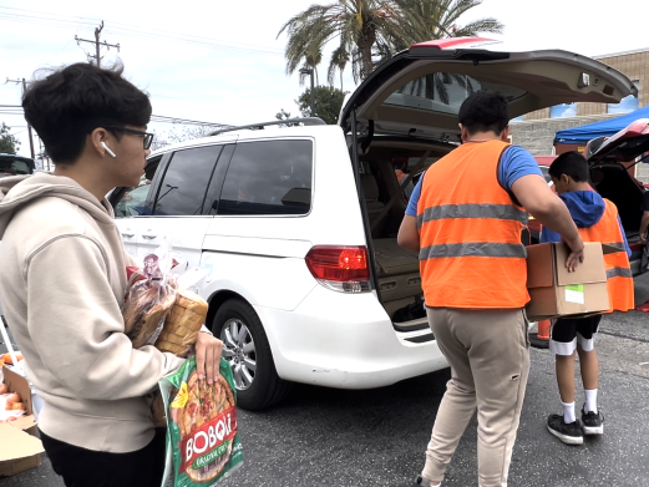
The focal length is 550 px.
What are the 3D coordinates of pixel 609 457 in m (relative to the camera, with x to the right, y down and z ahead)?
(1.60, 1.20, 2.89)

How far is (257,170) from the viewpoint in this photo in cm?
371

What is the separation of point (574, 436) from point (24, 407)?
10.6 ft

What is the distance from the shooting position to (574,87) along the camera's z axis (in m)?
2.91

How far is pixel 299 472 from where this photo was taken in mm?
2996

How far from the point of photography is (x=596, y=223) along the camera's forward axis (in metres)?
2.97

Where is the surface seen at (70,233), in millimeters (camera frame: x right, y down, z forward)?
(-567, -21, 1361)

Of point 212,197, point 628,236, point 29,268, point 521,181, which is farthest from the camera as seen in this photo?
point 628,236

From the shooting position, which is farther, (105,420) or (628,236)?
(628,236)

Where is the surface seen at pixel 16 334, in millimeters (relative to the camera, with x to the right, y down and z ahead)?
(-733, 223, 1464)

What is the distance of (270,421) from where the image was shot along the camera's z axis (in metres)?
3.61

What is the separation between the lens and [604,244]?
300 cm

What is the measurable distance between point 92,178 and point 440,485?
2.03 meters

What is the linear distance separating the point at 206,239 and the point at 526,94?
2.37m

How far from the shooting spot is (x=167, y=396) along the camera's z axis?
54.9 inches

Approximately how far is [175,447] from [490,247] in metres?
1.38

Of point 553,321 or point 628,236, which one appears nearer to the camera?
point 553,321

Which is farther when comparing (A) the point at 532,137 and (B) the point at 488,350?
(A) the point at 532,137

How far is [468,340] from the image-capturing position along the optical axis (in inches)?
87.6

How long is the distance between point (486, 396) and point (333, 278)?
109cm

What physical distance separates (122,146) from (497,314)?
1.47 metres

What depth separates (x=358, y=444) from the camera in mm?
3249

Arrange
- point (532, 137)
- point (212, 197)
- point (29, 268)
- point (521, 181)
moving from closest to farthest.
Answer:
point (29, 268), point (521, 181), point (212, 197), point (532, 137)
